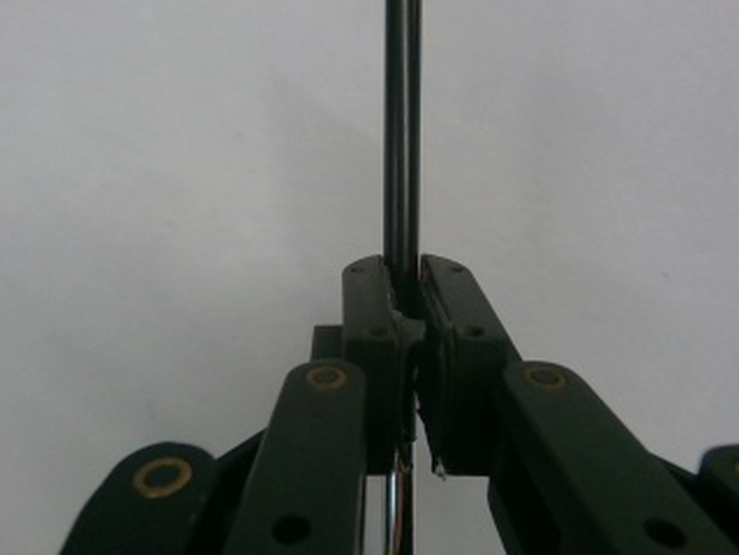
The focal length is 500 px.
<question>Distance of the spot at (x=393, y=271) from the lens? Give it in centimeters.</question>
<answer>I'd estimate 9.0 centimeters.</answer>
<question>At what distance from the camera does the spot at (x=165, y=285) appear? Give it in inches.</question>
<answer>Depth: 6.4 inches.</answer>
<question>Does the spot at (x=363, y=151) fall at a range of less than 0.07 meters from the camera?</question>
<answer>No.</answer>
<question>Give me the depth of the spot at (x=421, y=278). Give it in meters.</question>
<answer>0.094 meters from the camera.</answer>
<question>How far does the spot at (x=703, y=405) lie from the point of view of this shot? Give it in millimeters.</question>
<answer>148 millimeters from the camera.</answer>
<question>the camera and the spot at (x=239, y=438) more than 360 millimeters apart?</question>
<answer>No.</answer>
